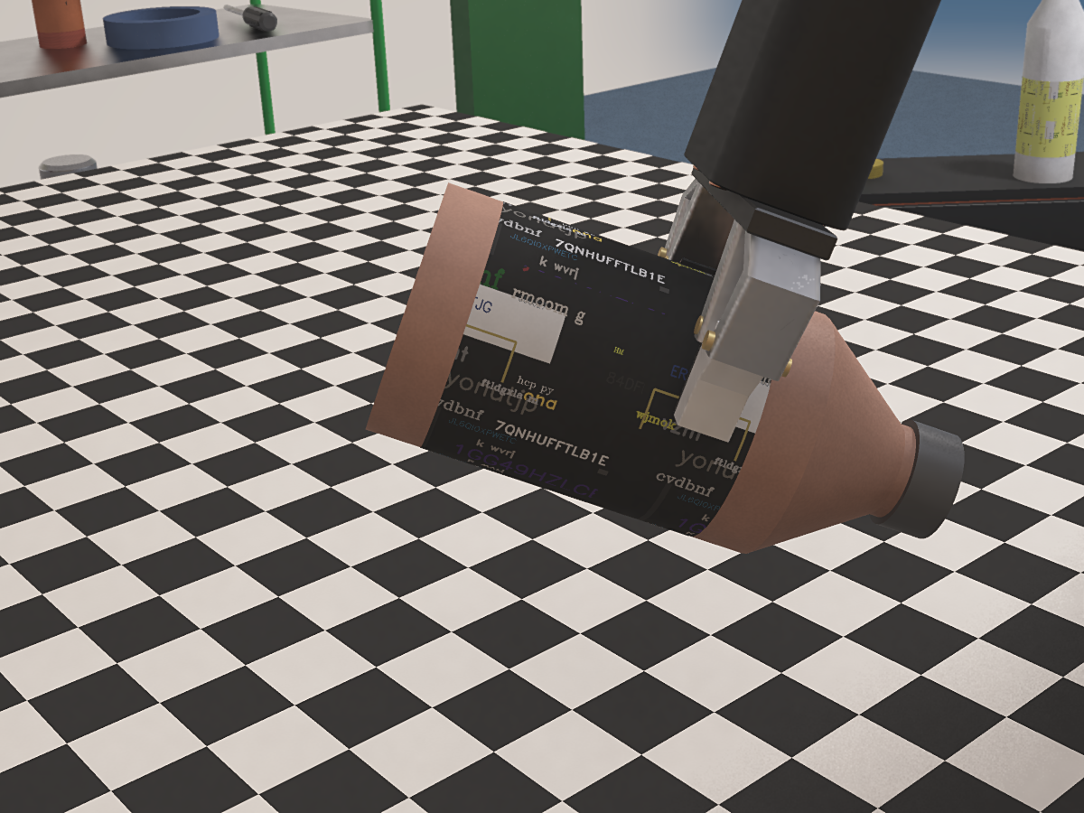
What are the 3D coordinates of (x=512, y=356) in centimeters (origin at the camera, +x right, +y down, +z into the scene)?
(-0.7, -1.2, 34.9)

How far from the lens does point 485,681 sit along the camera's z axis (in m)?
0.464

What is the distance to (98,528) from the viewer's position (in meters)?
0.571

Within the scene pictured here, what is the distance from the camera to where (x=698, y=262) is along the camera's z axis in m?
0.414

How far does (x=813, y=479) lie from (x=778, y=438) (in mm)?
15

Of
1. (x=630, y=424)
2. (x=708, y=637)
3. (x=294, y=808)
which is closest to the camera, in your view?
(x=630, y=424)

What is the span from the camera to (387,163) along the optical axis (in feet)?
3.636

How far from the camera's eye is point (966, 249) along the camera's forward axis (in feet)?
2.815

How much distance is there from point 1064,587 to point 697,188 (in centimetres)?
20.9

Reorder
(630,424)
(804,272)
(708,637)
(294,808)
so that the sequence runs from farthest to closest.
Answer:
(708,637) > (294,808) > (630,424) > (804,272)

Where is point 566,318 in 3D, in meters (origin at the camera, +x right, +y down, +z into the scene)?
(0.006, -0.021, 0.351)

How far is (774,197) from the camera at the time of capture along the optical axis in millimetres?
335

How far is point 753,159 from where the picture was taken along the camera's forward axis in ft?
1.094

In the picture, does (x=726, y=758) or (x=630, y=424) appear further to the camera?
(x=726, y=758)

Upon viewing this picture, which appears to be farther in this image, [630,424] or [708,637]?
[708,637]

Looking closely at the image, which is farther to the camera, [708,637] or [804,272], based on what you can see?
[708,637]

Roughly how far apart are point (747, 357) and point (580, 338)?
47 millimetres

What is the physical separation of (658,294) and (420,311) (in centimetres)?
6.0

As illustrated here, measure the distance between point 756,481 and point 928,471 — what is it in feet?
0.172

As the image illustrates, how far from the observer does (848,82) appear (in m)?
0.328

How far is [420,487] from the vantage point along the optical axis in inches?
23.39

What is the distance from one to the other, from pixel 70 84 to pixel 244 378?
0.664 m

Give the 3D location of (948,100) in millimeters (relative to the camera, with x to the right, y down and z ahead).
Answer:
(1538, -1155, 5477)
